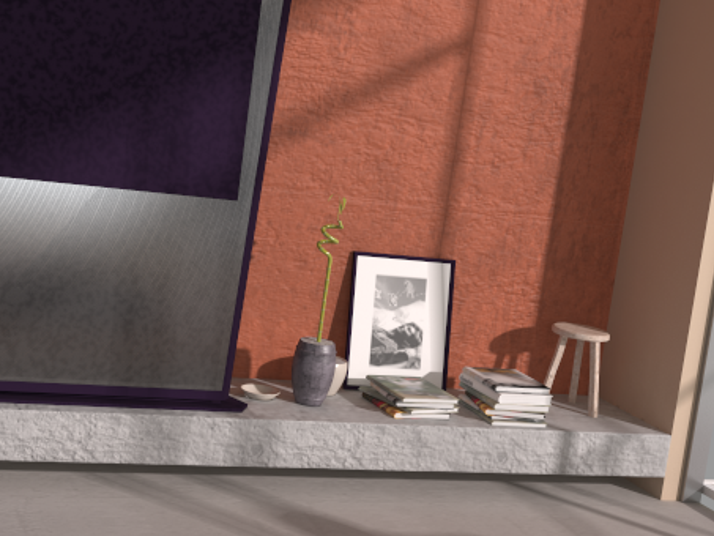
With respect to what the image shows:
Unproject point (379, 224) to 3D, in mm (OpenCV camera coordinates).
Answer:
(90, -179, 5716)

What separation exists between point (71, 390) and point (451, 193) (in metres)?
1.82

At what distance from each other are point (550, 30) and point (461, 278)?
1110mm

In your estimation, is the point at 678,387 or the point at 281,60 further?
the point at 678,387

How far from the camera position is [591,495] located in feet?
18.7

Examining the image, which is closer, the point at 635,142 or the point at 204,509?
the point at 204,509

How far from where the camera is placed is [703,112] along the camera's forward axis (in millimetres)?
5679

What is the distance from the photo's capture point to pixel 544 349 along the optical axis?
241 inches

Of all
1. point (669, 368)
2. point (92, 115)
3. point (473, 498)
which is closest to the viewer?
point (92, 115)

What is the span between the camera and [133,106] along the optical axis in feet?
15.8

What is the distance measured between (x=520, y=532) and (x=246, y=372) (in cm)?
126

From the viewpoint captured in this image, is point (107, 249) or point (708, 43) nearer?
point (107, 249)

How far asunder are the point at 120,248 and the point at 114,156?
0.32 meters

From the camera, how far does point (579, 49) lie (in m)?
5.91

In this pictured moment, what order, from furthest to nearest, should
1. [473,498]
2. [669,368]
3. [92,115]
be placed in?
[669,368], [473,498], [92,115]

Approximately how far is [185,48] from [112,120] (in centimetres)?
36

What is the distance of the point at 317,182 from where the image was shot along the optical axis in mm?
5581

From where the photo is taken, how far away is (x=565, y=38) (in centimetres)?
587

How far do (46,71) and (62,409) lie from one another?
1.15 m

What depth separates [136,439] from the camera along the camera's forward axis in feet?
16.1

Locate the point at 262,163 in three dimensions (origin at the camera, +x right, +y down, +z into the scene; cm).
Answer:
(-34, -38, 504)

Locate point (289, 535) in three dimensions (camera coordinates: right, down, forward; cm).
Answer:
(-23, 88, 473)

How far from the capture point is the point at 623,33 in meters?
5.97
